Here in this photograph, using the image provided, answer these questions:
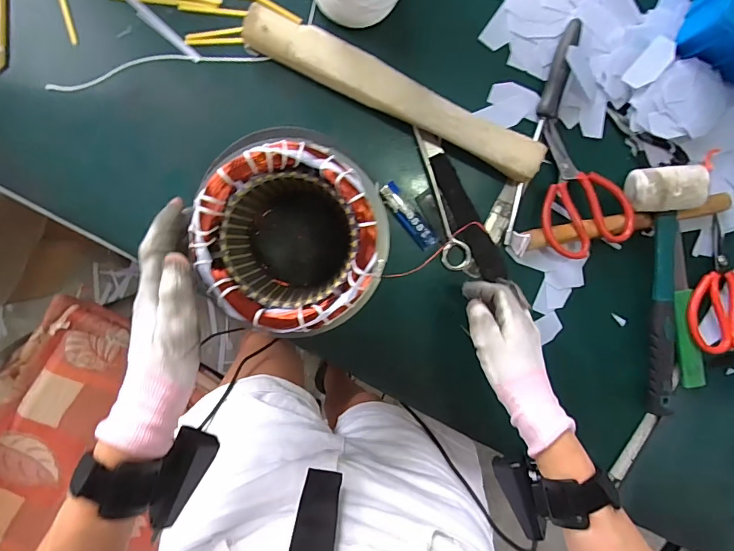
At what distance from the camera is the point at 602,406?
0.528 meters

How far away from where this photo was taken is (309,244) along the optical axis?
1.514ft

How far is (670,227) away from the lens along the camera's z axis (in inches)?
18.45

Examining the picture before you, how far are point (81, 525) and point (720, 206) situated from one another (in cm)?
66.2

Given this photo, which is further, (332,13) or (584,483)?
(332,13)

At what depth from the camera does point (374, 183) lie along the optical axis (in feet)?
1.564

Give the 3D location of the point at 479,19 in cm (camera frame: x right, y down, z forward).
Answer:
(12.4, -28.2, 47.0)

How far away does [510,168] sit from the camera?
446 millimetres

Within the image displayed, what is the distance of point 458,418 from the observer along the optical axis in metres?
0.508

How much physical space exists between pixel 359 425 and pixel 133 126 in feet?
1.442

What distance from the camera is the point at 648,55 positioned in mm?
465

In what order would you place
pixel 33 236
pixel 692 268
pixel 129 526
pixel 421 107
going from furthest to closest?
pixel 33 236 > pixel 692 268 > pixel 421 107 > pixel 129 526

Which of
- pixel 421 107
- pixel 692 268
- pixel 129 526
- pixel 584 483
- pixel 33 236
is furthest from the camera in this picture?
pixel 33 236

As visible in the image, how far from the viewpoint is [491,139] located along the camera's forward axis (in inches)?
17.58

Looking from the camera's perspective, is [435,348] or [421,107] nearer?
[421,107]

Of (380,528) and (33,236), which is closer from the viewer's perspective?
(380,528)

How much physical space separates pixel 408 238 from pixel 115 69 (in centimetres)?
35.5

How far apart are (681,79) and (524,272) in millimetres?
261

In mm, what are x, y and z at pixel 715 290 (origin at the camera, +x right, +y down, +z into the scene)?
(405, 18, 497)

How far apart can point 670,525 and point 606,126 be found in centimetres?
49.3

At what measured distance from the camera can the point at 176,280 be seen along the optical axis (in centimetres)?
29.0

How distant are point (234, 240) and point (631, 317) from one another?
45.8 cm

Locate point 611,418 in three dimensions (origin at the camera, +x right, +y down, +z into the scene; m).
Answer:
(0.301, 0.176, 0.527)
